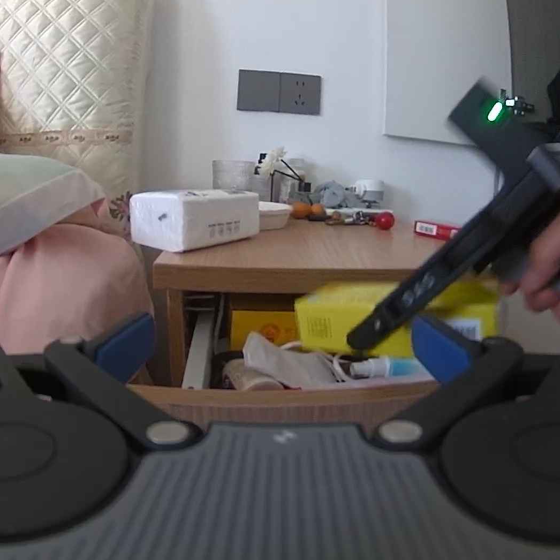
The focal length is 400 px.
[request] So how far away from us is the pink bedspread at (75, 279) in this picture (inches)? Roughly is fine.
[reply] 15 inches
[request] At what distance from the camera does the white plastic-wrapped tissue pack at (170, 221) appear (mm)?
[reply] 401 millimeters
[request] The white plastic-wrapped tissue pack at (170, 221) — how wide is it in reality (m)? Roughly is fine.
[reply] 0.06 meters
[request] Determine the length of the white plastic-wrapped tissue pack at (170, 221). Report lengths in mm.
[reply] 158 millimeters
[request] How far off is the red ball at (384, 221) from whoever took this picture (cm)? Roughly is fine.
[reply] 63 centimeters
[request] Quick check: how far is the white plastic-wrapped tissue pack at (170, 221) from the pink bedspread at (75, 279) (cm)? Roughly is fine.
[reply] 13 centimeters
